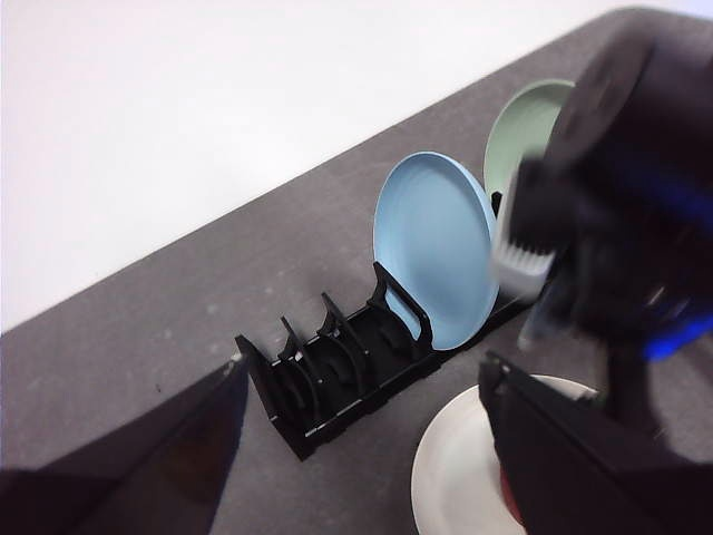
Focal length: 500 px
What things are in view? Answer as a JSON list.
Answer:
["black dish rack", "light blue plate", "pale green dish", "white plate", "red object", "dark gripper", "grey table"]
What's the lateral misalignment of the point at (451, 480) relative to the jaws? Tell me briefly.
Answer:
Around 3.0 inches right.
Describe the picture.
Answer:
A dark robotic gripper is over a grey table with a black dish rack holding a light blue plate, a pale green dish behind it, and a white plate with something red on it in front.
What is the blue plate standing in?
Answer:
The black rack
Please report the distance between the lens and the blue plate at (437, 249). Answer in a sentence.
Answer:
The blue plate at (437, 249) sits about 21.4 inches away.
